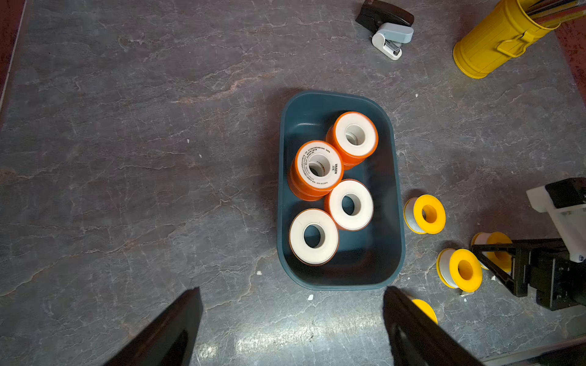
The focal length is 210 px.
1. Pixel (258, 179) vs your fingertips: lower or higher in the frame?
higher
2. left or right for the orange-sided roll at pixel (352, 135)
right
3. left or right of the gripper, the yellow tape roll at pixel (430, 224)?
right
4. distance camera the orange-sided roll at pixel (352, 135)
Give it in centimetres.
31.8 centimeters
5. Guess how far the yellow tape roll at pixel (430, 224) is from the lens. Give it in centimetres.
32.2 centimeters
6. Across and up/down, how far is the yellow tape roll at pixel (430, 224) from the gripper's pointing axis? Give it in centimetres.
21.9 centimeters to the right, then 11.4 centimeters down
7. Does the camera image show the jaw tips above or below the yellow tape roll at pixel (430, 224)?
below
